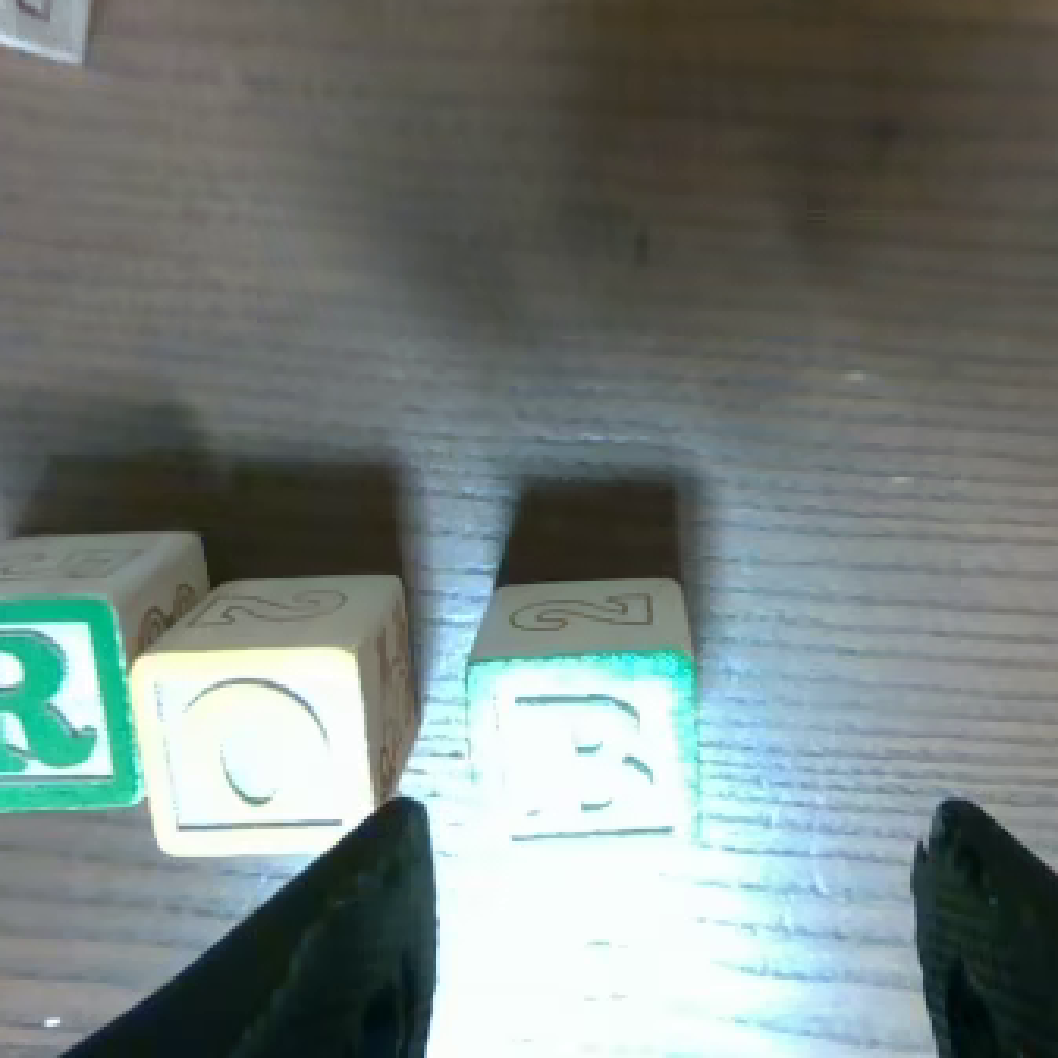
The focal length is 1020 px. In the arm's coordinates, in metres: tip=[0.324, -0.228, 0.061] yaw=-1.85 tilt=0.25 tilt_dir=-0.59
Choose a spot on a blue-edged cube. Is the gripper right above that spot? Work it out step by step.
Blue-edged cube: at (579, 676)
Spot straight below the gripper: (637, 696)
Offset right in the image ≈ -0.008 m
Offset up in the image ≈ 0.003 m
Image right, in the arm's axes = (cos(yaw), sin(yaw)) = (cos(-1.85), sin(-1.85)) = (-0.276, -0.961)
Image up, in the arm's axes = (-sin(yaw), cos(yaw)) = (0.961, -0.276)
Move = offset right × image right + offset up × image up = -0.008 × (-0.276, -0.961) + 0.003 × (0.961, -0.276) = (0.005, 0.007) m
Goal = tip + move = (0.324, -0.228) + (0.005, 0.007) = (0.329, -0.221) m
Distance to move = √(0.005² + 0.007²) = 0.009 m
Lined up (within 0.02 m)? 0.009 < 0.02, so yes
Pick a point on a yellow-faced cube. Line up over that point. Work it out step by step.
Yellow-faced cube: at (271, 685)
Spot straight below the gripper: (637, 696)
Offset right in the image ≈ -0.047 m
Offset up in the image ≈ 0.002 m
Image right, in the arm's axes = (cos(yaw), sin(yaw)) = (cos(-1.85), sin(-1.85)) = (-0.276, -0.961)
Image up, in the arm's axes = (-sin(yaw), cos(yaw)) = (0.961, -0.276)
Move = offset right × image right + offset up × image up = -0.047 × (-0.276, -0.961) + 0.002 × (0.961, -0.276) = (0.015, 0.045) m
Goal = tip + move = (0.324, -0.228) + (0.015, 0.045) = (0.339, -0.183) m
Distance to move = √(0.015² + 0.045²) = 0.047 m
Already lined up (within 0.02 m)? 0.047 ≥ 0.02, so no
